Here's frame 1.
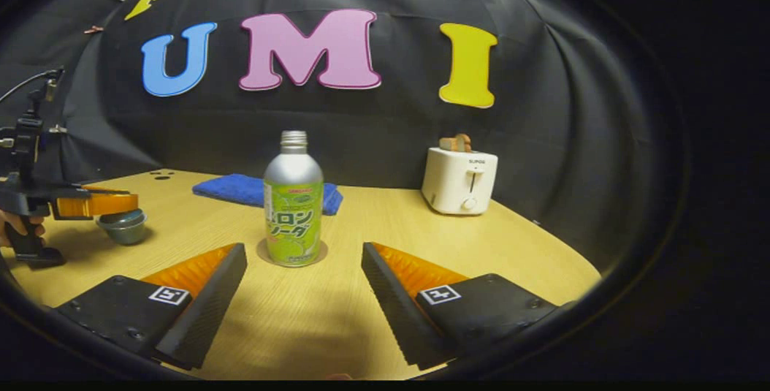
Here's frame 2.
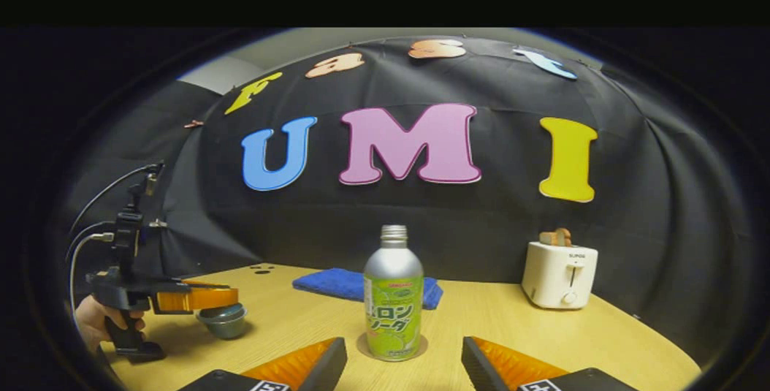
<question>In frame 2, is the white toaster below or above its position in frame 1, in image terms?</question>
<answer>below</answer>
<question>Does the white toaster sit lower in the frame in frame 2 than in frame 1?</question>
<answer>yes</answer>
